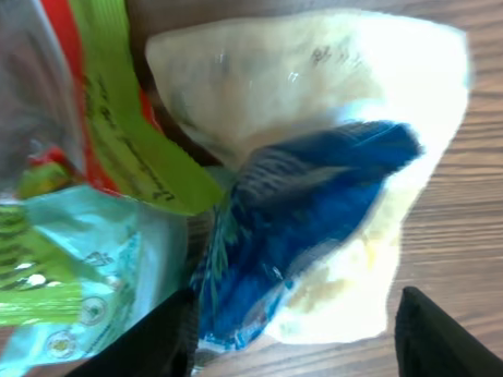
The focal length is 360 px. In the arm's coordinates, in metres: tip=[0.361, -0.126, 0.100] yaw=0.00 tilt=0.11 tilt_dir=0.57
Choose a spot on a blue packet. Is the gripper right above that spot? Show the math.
Blue packet: at (292, 209)
Going straight down, the gripper lands at: (287, 295)
Error right in the image ≈ 0.002 m
Error up in the image ≈ 0.025 m
Image right, in the arm's axes = (cos(yaw), sin(yaw)) = (cos(0.00), sin(0.00)) = (1.000, 0.000)
Image up, in the arm's axes = (-sin(yaw), cos(yaw)) = (0.000, 1.000)
Move = error right × image right + error up × image up = 0.002 × (1.000, 0.000) + 0.025 × (0.000, 1.000) = (0.002, 0.025) m
Target = tip + move = (0.361, -0.126) + (0.002, 0.025) = (0.363, -0.101) m
Length of the move = √(0.002² + 0.025²) = 0.025 m
Lined up (within 0.02 m)? 0.025 ≥ 0.02, so no
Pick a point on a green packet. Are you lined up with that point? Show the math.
Green packet: at (142, 169)
Going straight down, the gripper lands at: (287, 295)
Error right in the image ≈ -0.042 m
Error up in the image ≈ 0.030 m
Image right, in the arm's axes = (cos(yaw), sin(yaw)) = (cos(0.00), sin(0.00)) = (1.000, 0.000)
Image up, in the arm's axes = (-sin(yaw), cos(yaw)) = (0.000, 1.000)
Move = error right × image right + error up × image up = -0.042 × (1.000, 0.000) + 0.030 × (0.000, 1.000) = (-0.042, 0.030) m
Target = tip + move = (0.361, -0.126) + (-0.042, 0.030) = (0.319, -0.096) m
Length of the move = √((-0.042)² + 0.030²) = 0.052 m
Lined up (within 0.02 m)? 0.052 ≥ 0.02, so no
